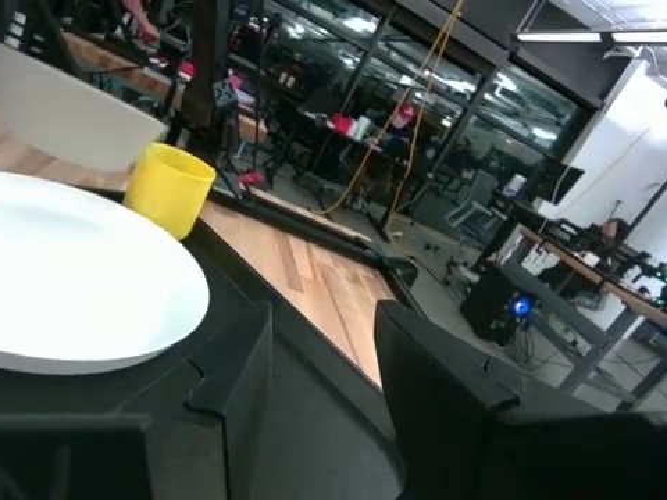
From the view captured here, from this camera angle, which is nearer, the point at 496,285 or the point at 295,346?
the point at 295,346

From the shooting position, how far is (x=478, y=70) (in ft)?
15.71

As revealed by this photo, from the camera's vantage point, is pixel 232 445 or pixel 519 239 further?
pixel 519 239

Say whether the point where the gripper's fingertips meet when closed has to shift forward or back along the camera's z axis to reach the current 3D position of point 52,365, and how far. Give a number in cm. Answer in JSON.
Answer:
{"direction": "forward", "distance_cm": 15.6}

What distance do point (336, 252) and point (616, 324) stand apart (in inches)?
114.29

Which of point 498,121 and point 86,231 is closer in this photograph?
point 86,231

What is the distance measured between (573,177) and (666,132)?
1.43m

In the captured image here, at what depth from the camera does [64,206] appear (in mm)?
429

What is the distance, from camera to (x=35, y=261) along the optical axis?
1.154 feet

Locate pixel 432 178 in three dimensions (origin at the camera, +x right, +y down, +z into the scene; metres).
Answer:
(1.065, -0.778, 5.035)

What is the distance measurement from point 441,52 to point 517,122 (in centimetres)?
111.1

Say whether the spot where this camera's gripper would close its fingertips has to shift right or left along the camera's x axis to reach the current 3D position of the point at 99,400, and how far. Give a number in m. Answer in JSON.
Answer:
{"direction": "left", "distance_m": 0.150}

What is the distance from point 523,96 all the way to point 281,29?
2595 mm

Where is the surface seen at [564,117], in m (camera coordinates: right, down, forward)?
(2.417, -1.396, 4.962)

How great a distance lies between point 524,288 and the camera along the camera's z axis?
11.112 feet

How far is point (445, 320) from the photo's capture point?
3.44 metres

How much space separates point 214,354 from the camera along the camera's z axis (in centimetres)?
7.6

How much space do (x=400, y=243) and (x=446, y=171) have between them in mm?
965

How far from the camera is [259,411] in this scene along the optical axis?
0.286 feet

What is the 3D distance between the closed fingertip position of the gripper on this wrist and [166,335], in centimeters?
27.2

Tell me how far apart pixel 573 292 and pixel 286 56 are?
334.3 centimetres

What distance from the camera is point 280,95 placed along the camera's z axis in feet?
14.79

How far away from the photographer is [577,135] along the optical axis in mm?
4992

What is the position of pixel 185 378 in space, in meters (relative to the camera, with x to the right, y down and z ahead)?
(-0.023, 0.020, 0.067)

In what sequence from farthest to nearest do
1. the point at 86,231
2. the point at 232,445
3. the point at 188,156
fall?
the point at 188,156 > the point at 86,231 > the point at 232,445

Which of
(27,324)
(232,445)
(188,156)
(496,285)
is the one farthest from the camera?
(496,285)

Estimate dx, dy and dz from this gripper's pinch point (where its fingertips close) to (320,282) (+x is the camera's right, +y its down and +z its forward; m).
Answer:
(-0.020, 0.029, 0.537)
